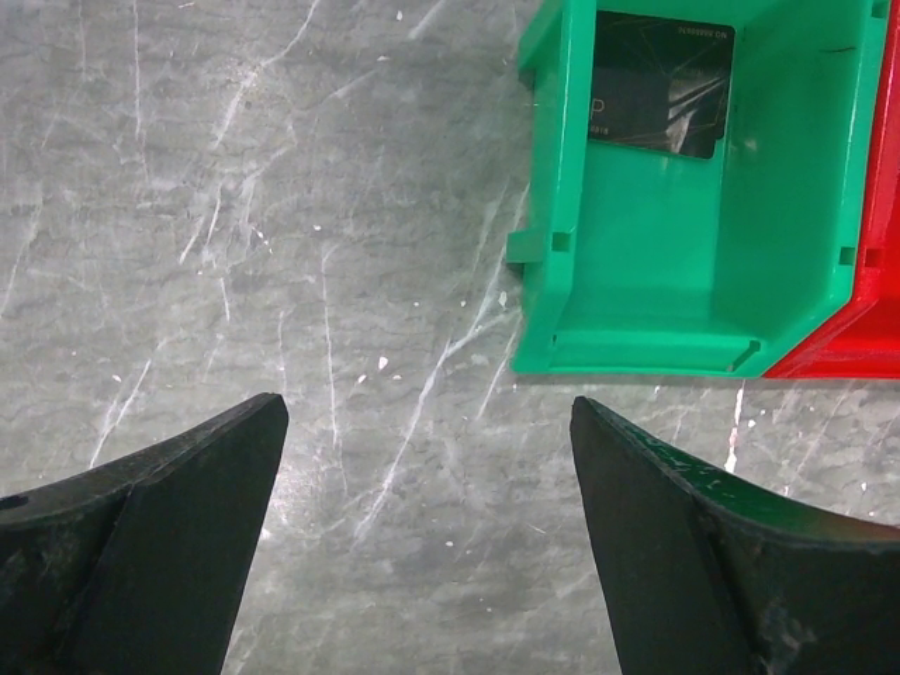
**Is the green bin at x=670, y=263 more than 30 centimetres distant from the gripper fingertips along a straight line? Write 1 for yes and 0 for no.**
0

**Gripper to the right of the dark card? Write 1 for yes and 0 for no.**
0

**In the image, should the green bin at x=670, y=263 move up or down to reach the dark card?**
up

**Is the gripper's fingertip position past the dark card after moving 7.7 centimetres forward? Write 1 for yes and 0 for no.**
0

